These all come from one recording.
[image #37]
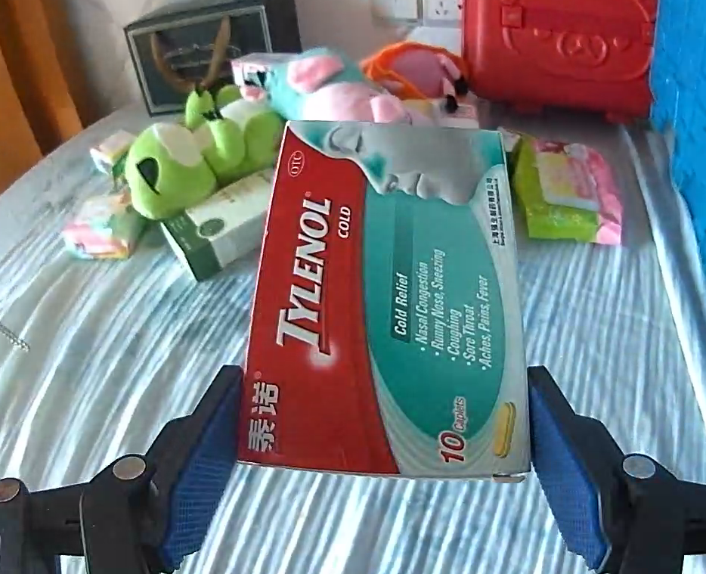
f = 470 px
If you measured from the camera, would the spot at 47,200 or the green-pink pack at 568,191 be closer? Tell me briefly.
Pretty sure it's the green-pink pack at 568,191.

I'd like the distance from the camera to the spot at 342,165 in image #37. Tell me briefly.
Estimated at 130 mm.

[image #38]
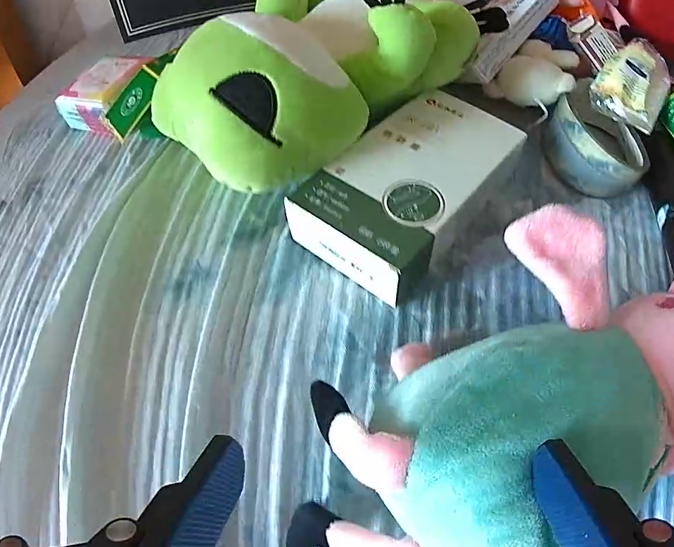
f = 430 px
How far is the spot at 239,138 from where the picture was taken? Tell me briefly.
Approximately 199 mm.

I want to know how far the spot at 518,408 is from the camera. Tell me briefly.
Estimated at 120 mm.

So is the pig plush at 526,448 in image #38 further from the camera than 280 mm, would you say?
No.

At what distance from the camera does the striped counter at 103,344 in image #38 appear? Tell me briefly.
Estimated at 214 mm.

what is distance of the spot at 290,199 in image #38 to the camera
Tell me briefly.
It's about 217 mm away.

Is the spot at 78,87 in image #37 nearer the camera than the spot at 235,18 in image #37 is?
No.

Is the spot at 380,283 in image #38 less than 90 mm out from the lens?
No.

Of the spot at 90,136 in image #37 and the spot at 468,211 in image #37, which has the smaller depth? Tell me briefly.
Pretty sure it's the spot at 468,211 in image #37.

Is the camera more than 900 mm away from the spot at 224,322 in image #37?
No.

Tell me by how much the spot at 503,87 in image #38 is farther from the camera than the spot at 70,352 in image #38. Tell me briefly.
Roughly 59 mm farther from the camera.

